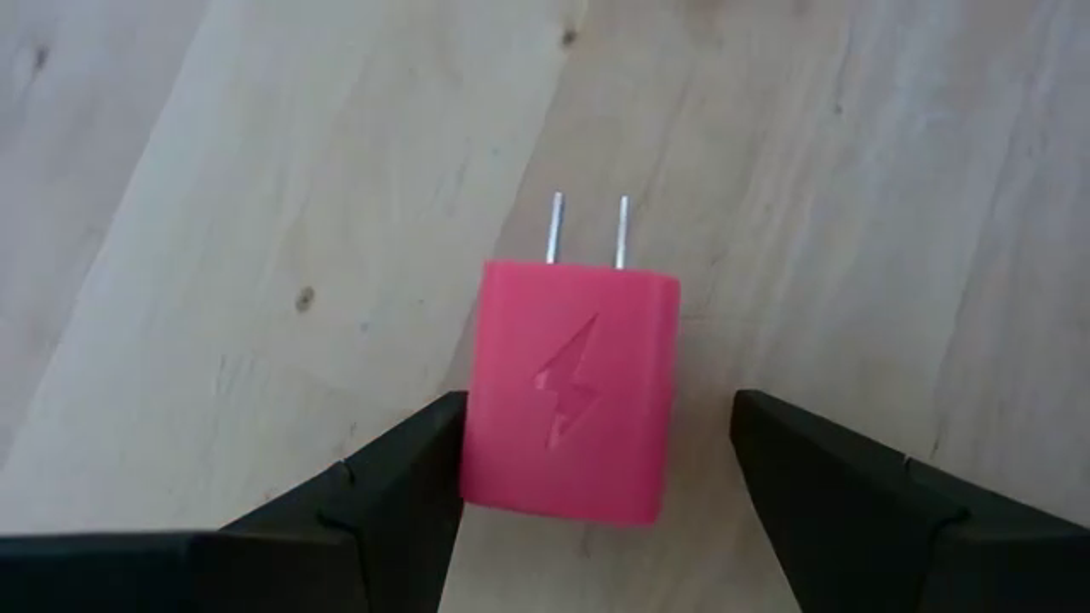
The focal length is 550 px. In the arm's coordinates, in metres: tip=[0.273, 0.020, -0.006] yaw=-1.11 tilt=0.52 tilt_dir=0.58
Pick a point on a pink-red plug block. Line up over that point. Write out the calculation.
Pink-red plug block: pixel (571, 390)
Where the gripper would land: (600, 409)
Gap right in the picture: about -0.005 m
Gap up in the picture: about 0.004 m
Picture right, in the arm's axes = (cos(yaw), sin(yaw)) = (cos(-1.11), sin(-1.11)) = (0.445, -0.896)
Picture up, in the arm's axes = (-sin(yaw), cos(yaw)) = (0.896, 0.445)
Move = gap right * picture right + gap up * picture up = -0.005 * (0.445, -0.896) + 0.004 * (0.896, 0.445) = (0.001, 0.006) m
New position = tip + move = (0.273, 0.020) + (0.001, 0.006) = (0.274, 0.026) m
Distance to move = sqrt(0.001^2 + 0.006^2) = 0.006 m
Lined up to begin with (within 0.02 m)? 0.006 < 0.02, so yes
